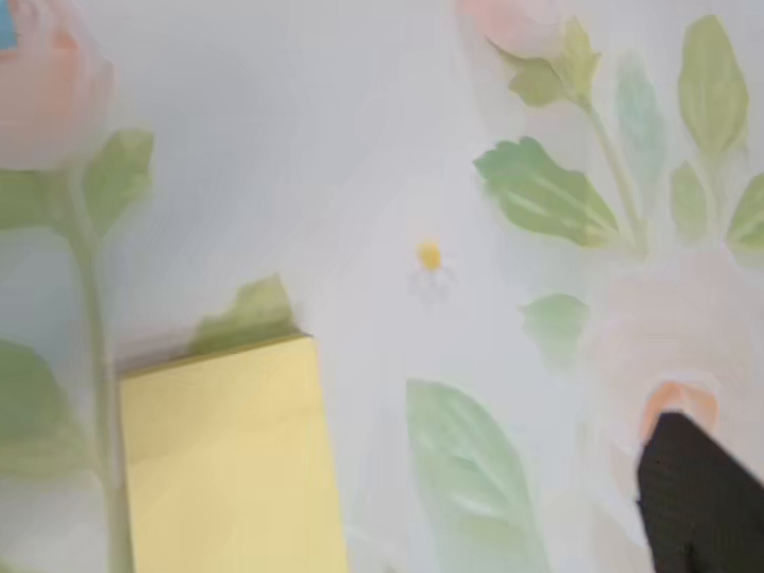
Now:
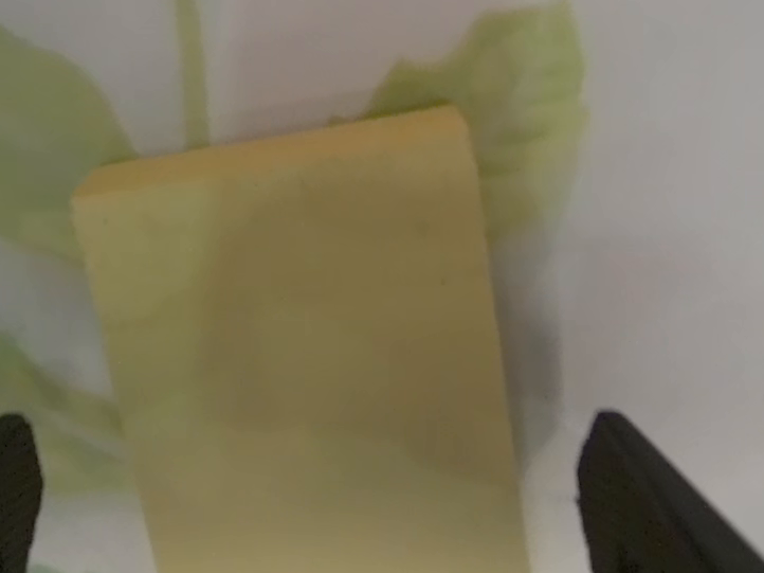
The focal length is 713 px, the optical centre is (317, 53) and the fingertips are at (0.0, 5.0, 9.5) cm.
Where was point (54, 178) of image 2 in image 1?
[17, 421]
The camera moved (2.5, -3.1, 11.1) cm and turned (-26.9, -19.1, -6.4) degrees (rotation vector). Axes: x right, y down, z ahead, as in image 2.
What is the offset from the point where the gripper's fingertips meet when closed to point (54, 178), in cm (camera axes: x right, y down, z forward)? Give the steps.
Match in image 1: (17, 421)
Lens distortion: small
With the camera's turn undone = (17, 421) rotated by (26.9, 19.1, 6.4) degrees = (275, 27)
Parallax in x = 275 - 54 = 221 px
Pixels from centre = 275 - 317 = -42 px
Depth = (focal length * move right - pixels from centre * move ahead) / parallax = (713 * 2.5 - (-42) * 11.1) / 221 = (1782.5 - (-466.2)) / 221 = 2248.7 / 221 = 10.2 cm
Right of the camera = (x - centre x) * depth / focal length = (54 - 317) * 10.2 / 713 = -3.8 cm
Down from the camera = (y - centre y) * depth / focal length = (178 - 53) * 10.2 / 713 = 1.8 cm
From the fingertips = (right, down, depth) - fingertips = (-3.8, 1.8, 10.2) - (0.0, 5.0, 9.5) = (-3.8, -3.2, 0.7) cm
Between the fingers? no
